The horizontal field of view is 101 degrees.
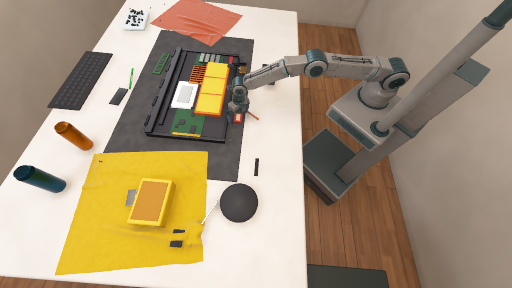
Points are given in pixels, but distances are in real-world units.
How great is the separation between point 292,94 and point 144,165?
37.40 inches

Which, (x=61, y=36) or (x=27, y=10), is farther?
(x=61, y=36)

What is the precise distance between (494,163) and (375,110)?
2.461 ft

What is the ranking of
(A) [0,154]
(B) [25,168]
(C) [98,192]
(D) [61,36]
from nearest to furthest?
(B) [25,168]
(C) [98,192]
(A) [0,154]
(D) [61,36]

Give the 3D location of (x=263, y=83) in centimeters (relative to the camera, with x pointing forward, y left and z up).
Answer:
(96.3, -3.4, 27.6)

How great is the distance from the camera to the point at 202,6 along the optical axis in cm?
175.8

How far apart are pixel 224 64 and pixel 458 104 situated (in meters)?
1.55

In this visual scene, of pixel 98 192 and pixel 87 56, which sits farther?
pixel 87 56

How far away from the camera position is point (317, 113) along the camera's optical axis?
7.337ft

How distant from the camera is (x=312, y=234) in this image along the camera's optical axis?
1.66 meters

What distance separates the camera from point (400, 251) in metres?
1.64

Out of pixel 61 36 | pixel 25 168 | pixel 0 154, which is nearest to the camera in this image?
pixel 25 168

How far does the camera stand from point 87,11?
2.09 m

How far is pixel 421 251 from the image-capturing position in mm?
1560

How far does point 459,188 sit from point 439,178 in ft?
0.49

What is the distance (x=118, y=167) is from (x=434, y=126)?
207.0 cm

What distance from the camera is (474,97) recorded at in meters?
1.29

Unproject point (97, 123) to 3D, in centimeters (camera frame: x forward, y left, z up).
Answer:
(116.2, 87.4, 11.3)

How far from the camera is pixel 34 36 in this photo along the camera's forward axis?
1.62 metres

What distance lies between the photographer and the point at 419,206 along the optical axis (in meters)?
1.62

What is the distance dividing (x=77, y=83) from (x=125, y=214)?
0.89 metres

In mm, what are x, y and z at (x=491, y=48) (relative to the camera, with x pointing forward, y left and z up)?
(1218, -1361, 552)

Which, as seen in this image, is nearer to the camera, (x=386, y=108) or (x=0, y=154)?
(x=386, y=108)
